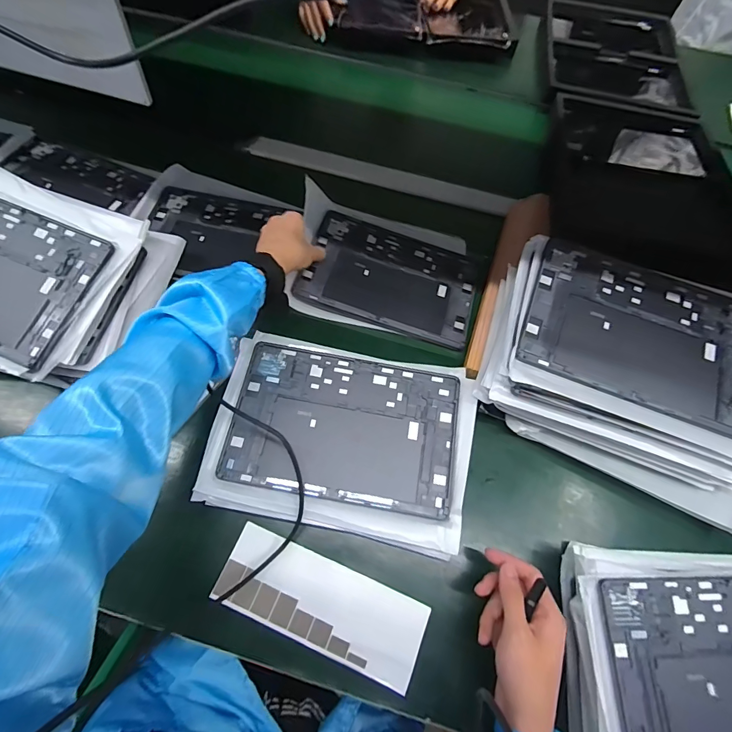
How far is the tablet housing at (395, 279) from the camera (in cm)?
58.9
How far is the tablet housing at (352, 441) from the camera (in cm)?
45.7
